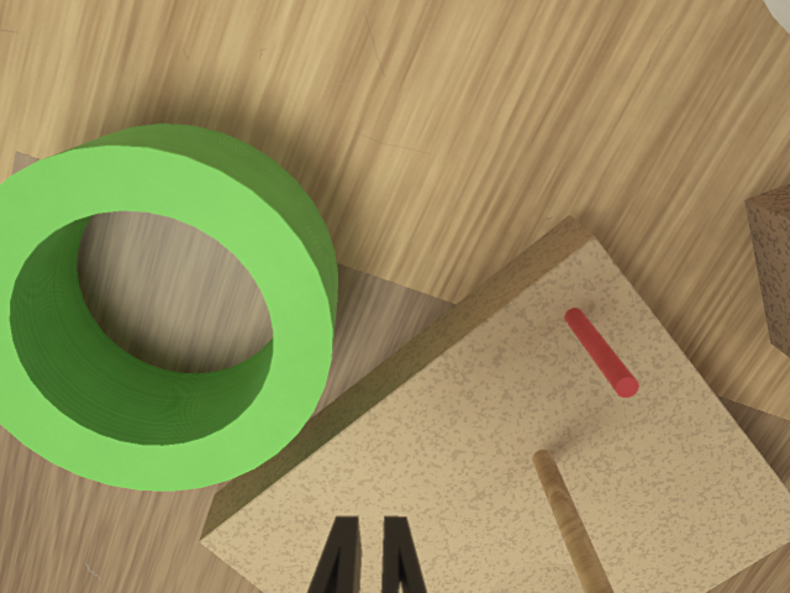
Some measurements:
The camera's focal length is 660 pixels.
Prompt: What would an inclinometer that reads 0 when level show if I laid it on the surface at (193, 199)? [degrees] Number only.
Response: 0

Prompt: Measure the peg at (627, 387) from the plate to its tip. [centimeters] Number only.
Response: 4.8

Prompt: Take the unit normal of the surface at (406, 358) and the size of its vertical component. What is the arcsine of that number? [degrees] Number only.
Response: 0

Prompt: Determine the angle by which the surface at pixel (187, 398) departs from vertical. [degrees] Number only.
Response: 0

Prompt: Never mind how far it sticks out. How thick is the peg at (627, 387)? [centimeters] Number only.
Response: 0.6

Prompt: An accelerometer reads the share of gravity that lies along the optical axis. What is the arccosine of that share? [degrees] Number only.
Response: 22

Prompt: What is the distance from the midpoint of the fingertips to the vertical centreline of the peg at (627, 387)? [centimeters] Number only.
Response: 6.9

